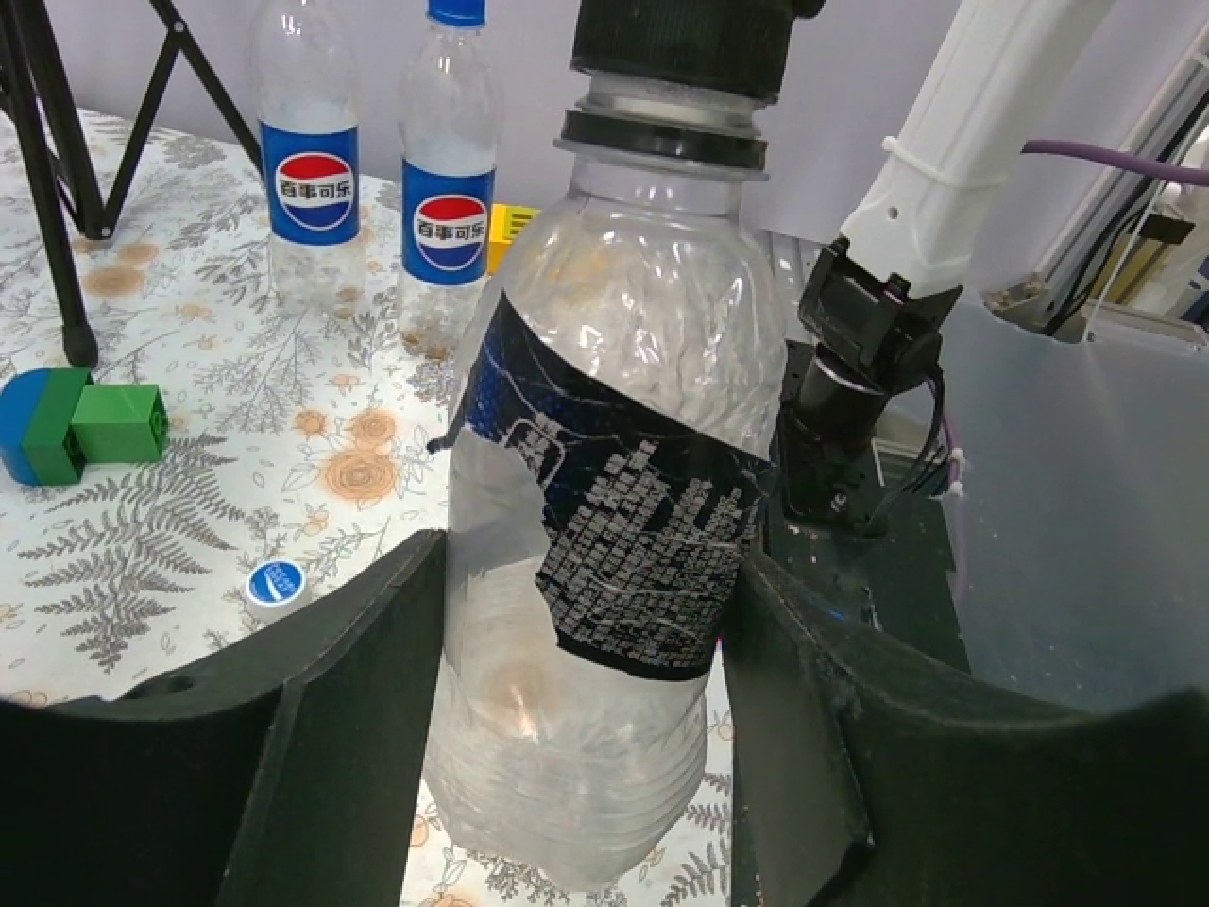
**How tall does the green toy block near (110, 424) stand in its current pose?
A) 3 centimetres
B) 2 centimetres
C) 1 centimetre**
A

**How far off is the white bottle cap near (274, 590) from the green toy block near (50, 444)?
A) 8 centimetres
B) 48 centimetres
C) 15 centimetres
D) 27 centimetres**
C

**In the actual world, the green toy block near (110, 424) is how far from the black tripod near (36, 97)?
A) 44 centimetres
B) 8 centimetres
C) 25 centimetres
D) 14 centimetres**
C

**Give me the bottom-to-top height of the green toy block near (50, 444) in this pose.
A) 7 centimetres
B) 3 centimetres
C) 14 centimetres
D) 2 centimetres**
B

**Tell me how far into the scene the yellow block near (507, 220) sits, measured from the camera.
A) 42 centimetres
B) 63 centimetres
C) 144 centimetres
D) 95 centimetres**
B

